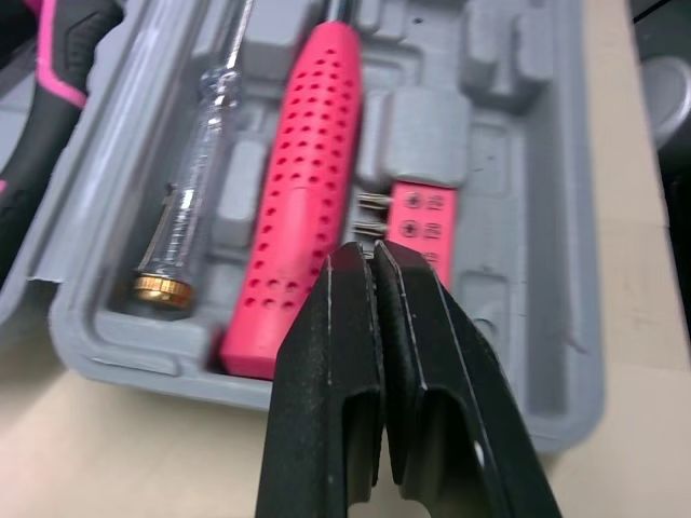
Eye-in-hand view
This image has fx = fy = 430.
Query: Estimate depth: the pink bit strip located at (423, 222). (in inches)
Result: roughly 4.3 in
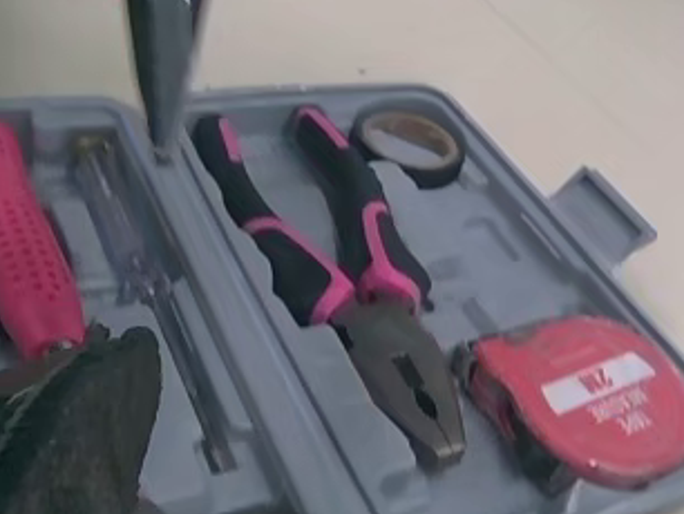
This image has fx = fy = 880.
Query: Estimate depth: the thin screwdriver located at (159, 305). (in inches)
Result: roughly 9.6 in
